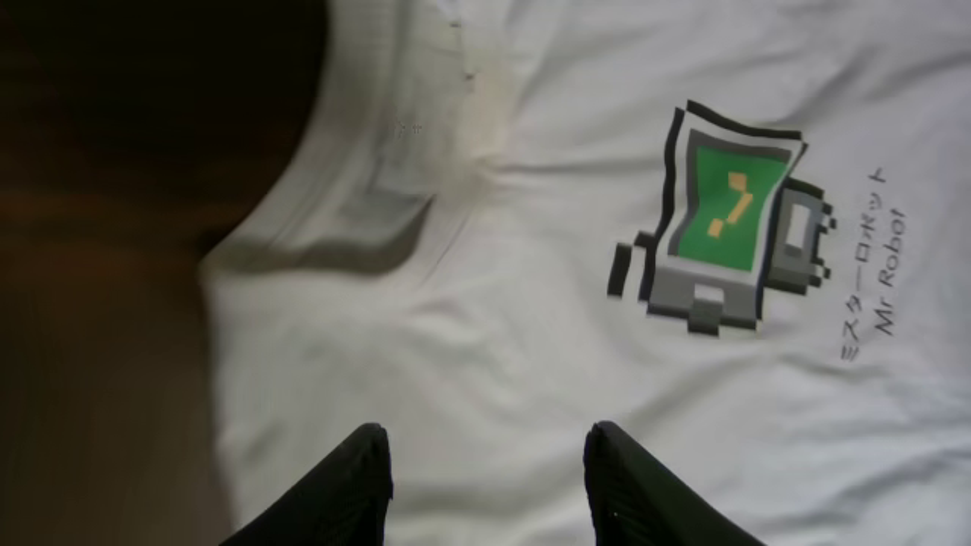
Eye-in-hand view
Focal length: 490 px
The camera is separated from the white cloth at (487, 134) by 20.6 cm.
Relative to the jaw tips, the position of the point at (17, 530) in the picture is lower.
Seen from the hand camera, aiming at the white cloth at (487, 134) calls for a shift up.
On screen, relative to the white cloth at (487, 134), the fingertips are lower.
